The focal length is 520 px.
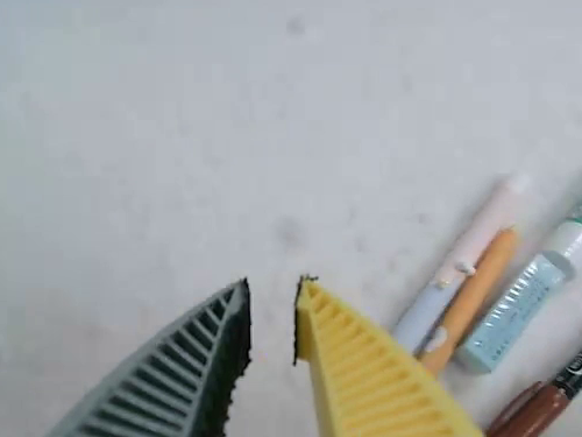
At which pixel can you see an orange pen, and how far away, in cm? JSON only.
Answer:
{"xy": [473, 296], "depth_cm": 23.9}

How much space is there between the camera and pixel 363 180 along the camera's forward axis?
0.854 ft

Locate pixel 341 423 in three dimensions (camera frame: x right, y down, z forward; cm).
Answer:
(0.8, 3.4, 8.7)

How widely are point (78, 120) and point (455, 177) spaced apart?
193 millimetres

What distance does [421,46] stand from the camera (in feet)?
0.981

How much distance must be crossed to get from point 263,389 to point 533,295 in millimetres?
128

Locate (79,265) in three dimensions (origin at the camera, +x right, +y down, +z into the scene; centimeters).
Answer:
(-9.5, 2.1, 23.6)

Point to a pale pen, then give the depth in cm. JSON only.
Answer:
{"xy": [461, 266], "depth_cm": 24.2}

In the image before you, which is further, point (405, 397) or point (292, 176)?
point (292, 176)

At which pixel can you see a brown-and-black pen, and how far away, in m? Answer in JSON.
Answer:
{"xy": [577, 371], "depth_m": 0.227}

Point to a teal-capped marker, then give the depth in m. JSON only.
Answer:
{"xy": [548, 272], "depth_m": 0.245}

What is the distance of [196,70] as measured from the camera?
28.7 centimetres

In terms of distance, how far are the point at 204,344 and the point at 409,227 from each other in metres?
0.158

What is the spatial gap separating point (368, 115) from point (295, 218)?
0.072m

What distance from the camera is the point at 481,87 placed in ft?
0.941

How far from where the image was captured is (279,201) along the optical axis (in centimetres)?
25.3

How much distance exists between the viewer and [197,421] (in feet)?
0.298

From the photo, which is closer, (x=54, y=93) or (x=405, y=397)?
(x=405, y=397)

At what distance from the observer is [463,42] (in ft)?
0.985

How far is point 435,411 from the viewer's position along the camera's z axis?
8.9cm
